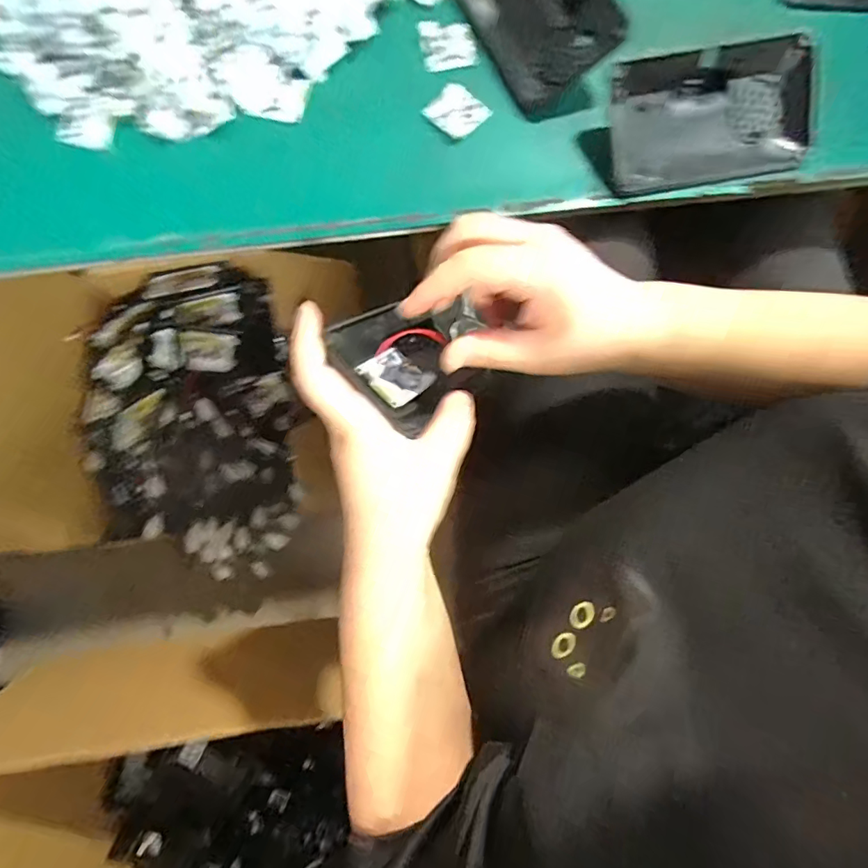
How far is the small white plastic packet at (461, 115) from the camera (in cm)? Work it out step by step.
Edge pixels: (438, 95), (475, 131)
Real size ≈ 3.9 cm
Apparent size = √((475 − 438)² + (131 − 95)²) = 52 px
Focal length ≈ 490 px
Depth = focal length × real size ÷ apparent size = 490 × 3.9 ÷ 52 = 36.8 cm
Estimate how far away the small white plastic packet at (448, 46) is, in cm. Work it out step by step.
Edge pixels: (419, 46), (477, 46)
Real size ≈ 4.6 cm
Apparent size = 477 − 419 = 58 px
Depth = focal length × real size ÷ apparent size = 490 × 4.6 ÷ 58 = 38.9 cm
